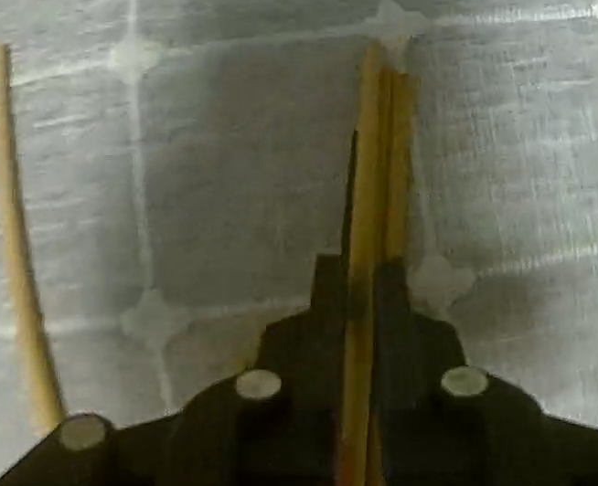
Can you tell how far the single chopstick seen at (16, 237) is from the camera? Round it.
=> 5 in
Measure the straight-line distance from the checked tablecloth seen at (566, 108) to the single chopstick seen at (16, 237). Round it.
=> 6 in
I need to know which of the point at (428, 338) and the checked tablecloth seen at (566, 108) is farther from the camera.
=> the checked tablecloth seen at (566, 108)
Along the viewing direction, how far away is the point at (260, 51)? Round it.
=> 6 in
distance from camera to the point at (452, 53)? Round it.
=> 6 in
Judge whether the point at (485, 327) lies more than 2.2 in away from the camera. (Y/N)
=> Y
